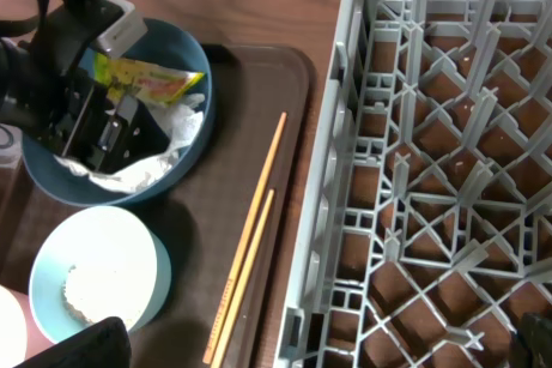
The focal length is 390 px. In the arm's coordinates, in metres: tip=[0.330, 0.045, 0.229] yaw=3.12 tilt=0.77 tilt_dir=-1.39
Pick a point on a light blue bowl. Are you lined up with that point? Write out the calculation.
Light blue bowl: at (103, 237)
Going straight down, the gripper lands at: (366, 340)
Gap right in the picture ≈ -0.243 m
Gap up in the picture ≈ 0.088 m
Picture right, in the arm's axes = (cos(yaw), sin(yaw)) = (cos(3.12), sin(3.12)) = (-1.000, 0.022)
Picture up, in the arm's axes = (-sin(yaw), cos(yaw)) = (-0.022, -1.000)
Move = gap right × picture right + gap up × picture up = -0.243 × (-1.000, 0.022) + 0.088 × (-0.022, -1.000) = (0.241, -0.093) m
Target = tip + move = (0.330, 0.045) + (0.241, -0.093) = (0.571, -0.048) m
Distance to move = √(0.241² + (-0.093)²) = 0.258 m
Lined up (within 0.02 m)? 0.258 ≥ 0.02, so no
